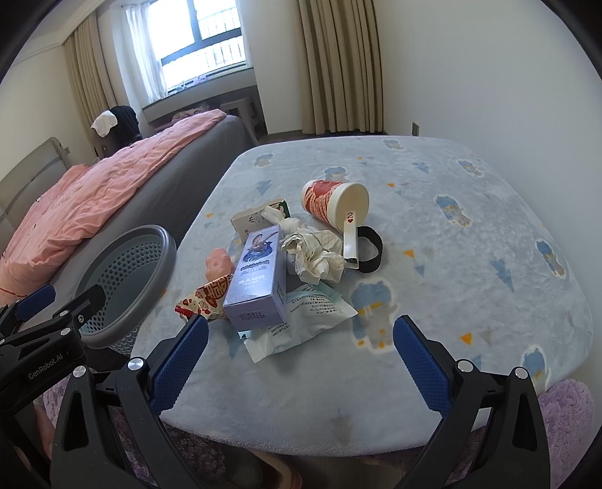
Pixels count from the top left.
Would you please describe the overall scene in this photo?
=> A table covered with a pale, patterned cloth holds a small pile of mixed items, including a light purple box, a cup lying on its side and crumpled white paper. A grey basket stands to the left, near a bed with a pink cover. Behind them are a bright window and beige curtains, while dark gripper arms with blue pads reach in from the front.
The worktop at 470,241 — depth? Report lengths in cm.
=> 27.0cm
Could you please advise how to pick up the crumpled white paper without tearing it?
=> Close the gripper gently around its bulkiest part and lift it slowly, as thin paper can tear easily.
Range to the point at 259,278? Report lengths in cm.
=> 19.2cm
